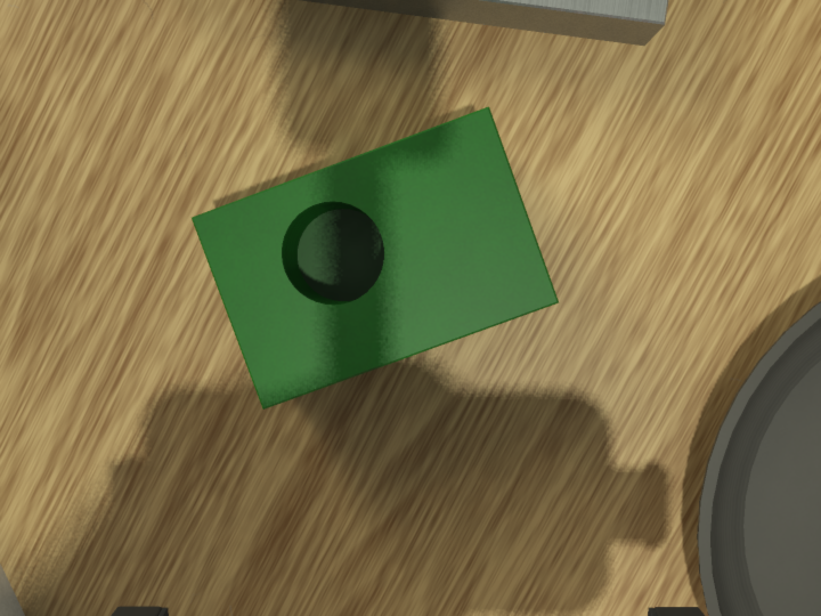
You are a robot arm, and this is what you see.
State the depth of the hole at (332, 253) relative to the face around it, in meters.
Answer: 0.022
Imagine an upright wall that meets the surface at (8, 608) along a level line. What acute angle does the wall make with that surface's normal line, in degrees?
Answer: 90
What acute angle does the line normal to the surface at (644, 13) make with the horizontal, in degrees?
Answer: 89
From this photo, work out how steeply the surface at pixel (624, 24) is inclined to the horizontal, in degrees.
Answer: 89
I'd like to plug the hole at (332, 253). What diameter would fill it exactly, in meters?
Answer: 0.025
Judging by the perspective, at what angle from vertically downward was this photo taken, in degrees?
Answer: 3
